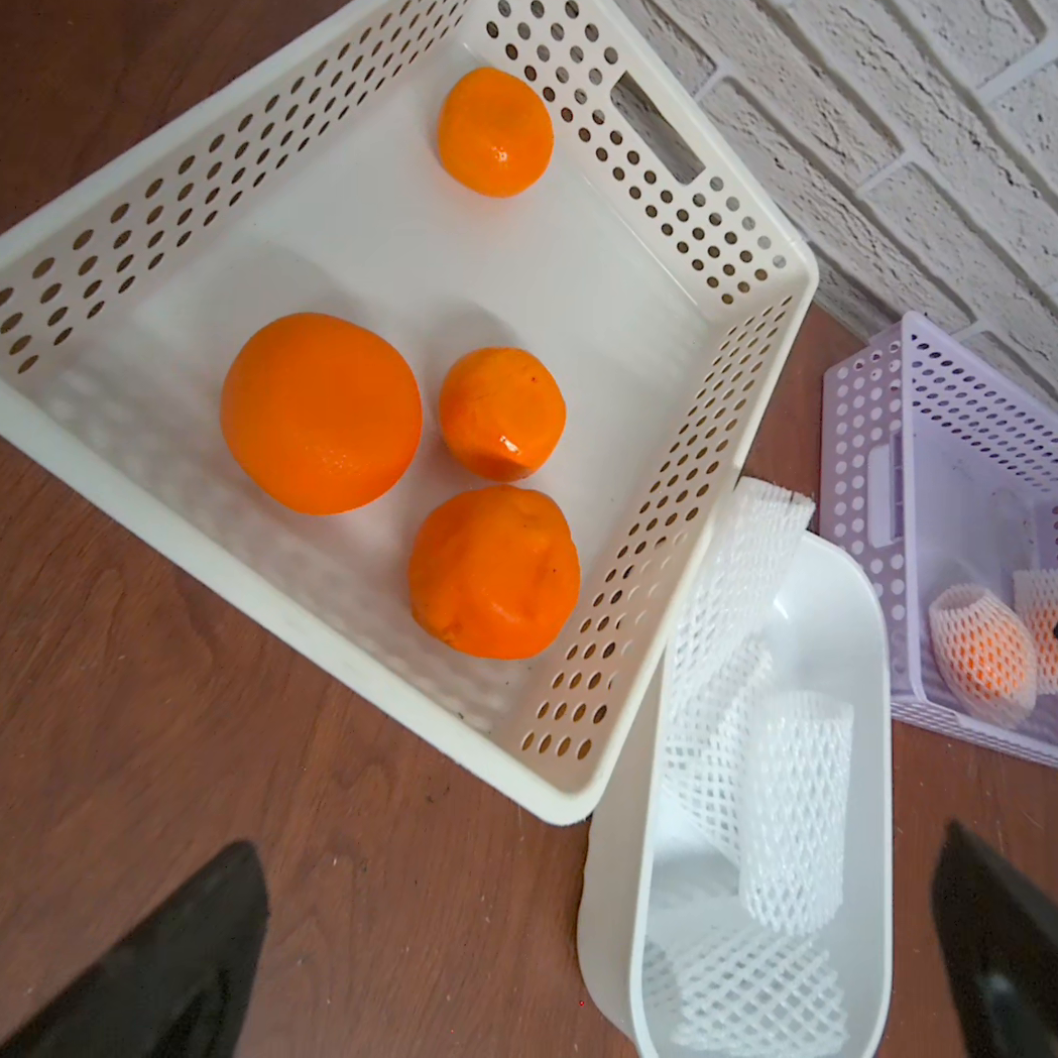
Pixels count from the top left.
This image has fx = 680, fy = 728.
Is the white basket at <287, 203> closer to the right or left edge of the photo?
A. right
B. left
B. left
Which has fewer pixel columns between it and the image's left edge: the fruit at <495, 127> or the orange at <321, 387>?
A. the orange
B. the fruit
A. the orange
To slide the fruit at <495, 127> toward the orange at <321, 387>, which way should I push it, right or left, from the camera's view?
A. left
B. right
A. left
